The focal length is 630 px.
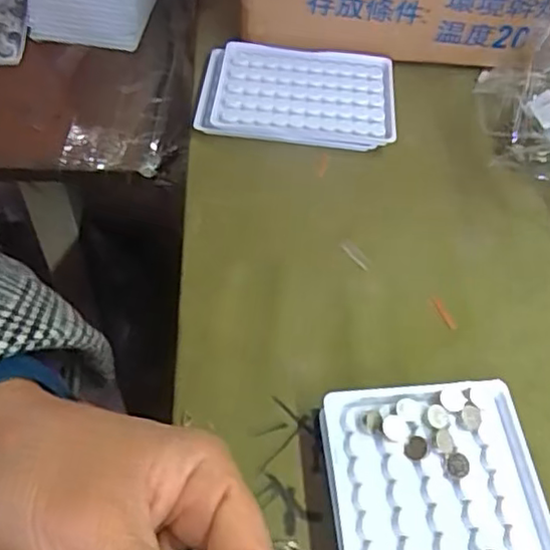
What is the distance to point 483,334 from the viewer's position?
14.25 inches

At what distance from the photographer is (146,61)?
1.738 ft

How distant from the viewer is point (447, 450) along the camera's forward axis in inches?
11.98

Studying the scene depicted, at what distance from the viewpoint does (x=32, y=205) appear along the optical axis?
22.95 inches

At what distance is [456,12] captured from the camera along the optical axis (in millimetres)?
442

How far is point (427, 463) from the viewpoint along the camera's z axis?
0.989ft

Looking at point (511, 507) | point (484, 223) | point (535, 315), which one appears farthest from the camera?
point (484, 223)

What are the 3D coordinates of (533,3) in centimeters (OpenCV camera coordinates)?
(19.2, -20.1, 43.2)

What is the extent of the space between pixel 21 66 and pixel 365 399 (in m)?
0.407

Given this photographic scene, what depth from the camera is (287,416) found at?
1.081 ft

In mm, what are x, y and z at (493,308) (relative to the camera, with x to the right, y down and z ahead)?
(130, 18, 369)

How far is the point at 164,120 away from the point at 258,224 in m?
0.158

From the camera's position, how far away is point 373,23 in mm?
455

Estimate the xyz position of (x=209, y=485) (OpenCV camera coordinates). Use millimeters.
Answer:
(-22, 71, 231)

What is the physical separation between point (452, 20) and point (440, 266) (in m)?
0.200

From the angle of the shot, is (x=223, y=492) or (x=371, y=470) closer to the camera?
(x=223, y=492)

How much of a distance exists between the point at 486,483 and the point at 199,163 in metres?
0.258

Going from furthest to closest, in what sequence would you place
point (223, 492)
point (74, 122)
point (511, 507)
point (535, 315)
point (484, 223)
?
point (74, 122), point (484, 223), point (535, 315), point (511, 507), point (223, 492)

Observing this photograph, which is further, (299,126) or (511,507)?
(299,126)

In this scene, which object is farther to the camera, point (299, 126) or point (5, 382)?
point (299, 126)

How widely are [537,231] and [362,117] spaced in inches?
5.62

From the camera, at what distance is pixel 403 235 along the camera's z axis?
1.312 feet

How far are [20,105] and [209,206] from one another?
0.209 metres
